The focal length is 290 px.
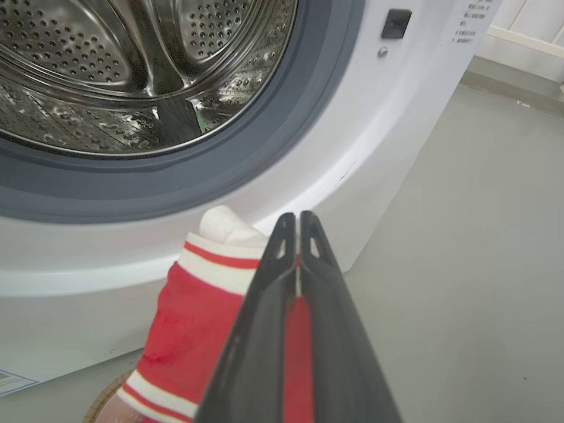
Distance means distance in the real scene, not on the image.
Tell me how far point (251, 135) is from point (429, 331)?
0.507m

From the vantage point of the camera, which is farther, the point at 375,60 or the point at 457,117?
the point at 457,117

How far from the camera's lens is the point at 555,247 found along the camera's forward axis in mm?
699

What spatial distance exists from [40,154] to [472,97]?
1548 millimetres

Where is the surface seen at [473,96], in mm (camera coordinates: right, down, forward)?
(895, -542, 1258)

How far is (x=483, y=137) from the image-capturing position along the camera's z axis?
1.026 m

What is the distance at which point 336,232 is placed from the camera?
1.396ft

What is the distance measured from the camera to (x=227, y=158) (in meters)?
0.295

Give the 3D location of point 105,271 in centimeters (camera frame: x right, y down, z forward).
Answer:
(-18.4, 6.3, 31.4)

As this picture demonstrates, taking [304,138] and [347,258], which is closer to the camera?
[304,138]

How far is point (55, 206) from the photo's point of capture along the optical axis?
24.3 cm

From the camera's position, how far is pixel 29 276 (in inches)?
10.96

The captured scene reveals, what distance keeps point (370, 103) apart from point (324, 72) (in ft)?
0.228

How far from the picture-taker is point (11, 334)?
0.312 metres

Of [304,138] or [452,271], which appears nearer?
[304,138]

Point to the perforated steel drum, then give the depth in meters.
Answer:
(106, 87), 0.548 meters

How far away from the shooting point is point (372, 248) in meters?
0.663

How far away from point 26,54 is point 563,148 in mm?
1630
